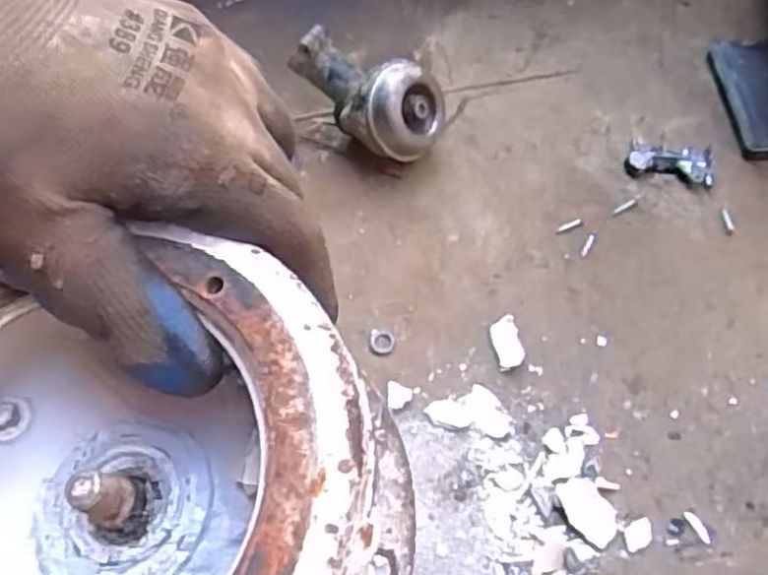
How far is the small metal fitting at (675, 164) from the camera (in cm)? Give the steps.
Edge pixels: (623, 163), (713, 170)
Physical span ≈ 7.1 cm
Apparent span = √((713 − 623)² + (170 − 163)²) = 90 px
Focal length ≈ 730 px
Distance from the camera = focal length × physical span / apparent span = 730 × 7.1 / 90 = 57.6 cm
